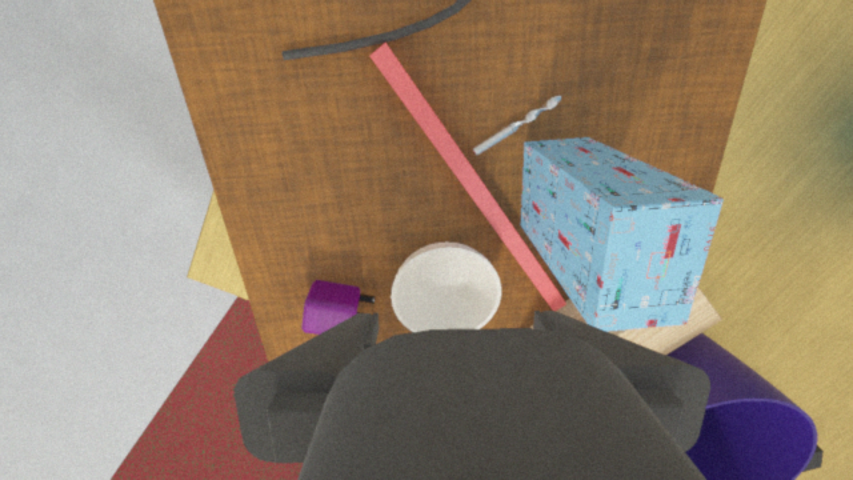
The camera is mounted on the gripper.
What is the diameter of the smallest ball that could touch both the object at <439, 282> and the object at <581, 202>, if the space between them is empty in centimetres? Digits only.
3.9

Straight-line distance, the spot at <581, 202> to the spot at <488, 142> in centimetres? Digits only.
11.7

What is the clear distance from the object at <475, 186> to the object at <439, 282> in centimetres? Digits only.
2.4

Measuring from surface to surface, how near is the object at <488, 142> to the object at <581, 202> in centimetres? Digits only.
1.3

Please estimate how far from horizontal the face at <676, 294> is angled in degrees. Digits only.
0

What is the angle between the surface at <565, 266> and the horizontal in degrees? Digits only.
90

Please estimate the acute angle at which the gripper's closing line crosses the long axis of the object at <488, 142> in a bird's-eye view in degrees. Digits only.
32

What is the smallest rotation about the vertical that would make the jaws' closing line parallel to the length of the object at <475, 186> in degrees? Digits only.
54

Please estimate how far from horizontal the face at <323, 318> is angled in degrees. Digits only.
0

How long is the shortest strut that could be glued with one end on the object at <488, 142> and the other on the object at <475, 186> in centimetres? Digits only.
0.8

